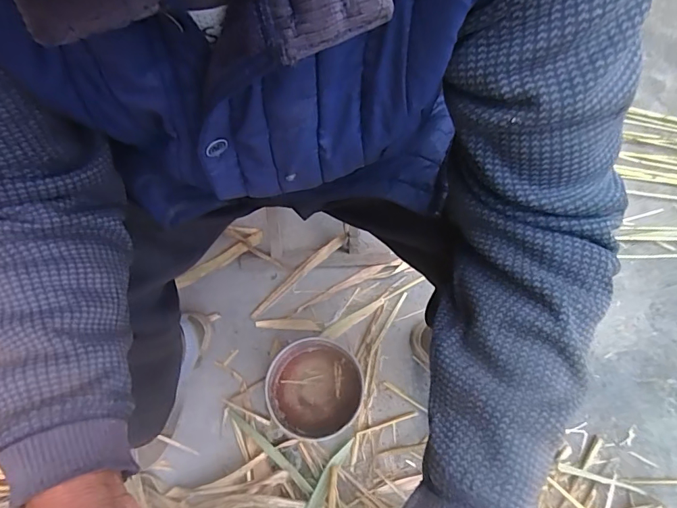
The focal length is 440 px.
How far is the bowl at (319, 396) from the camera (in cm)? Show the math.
Endpoints: (314, 336), (314, 442)
Actual size ≈ 18.2 cm
Apparent size = 442 - 336 = 106 px
Distance from the camera = focal length · actual size / apparent size = 440 · 18.2 / 106 = 75.5 cm
